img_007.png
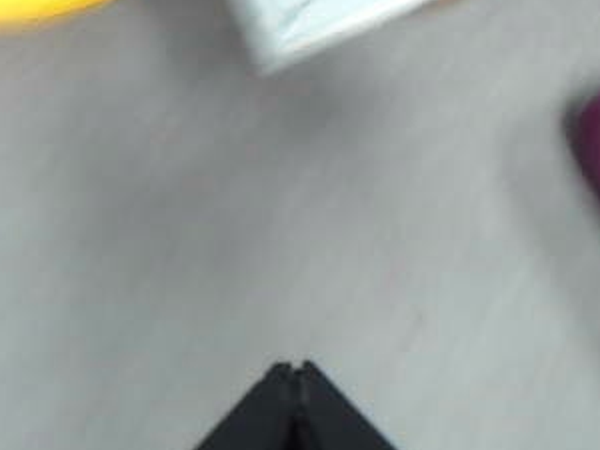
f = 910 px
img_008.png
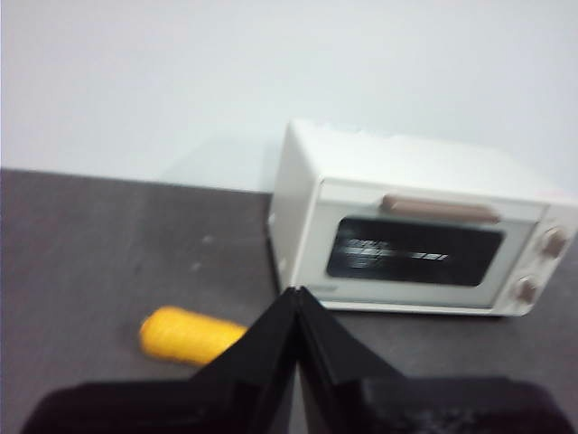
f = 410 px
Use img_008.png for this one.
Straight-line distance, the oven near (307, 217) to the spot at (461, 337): 0.288 meters.
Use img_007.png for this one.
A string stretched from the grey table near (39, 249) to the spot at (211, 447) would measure 0.337 meters.
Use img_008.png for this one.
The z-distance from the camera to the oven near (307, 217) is 0.458 meters.
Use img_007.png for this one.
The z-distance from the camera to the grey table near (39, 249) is 0.420 meters.
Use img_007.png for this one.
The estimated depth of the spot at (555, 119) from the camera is 0.413 meters.
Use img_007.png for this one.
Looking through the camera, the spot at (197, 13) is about 0.441 meters away.
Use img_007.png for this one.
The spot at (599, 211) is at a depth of 0.401 meters.
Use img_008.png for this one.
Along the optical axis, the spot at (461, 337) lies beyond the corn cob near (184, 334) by 0.138 meters.
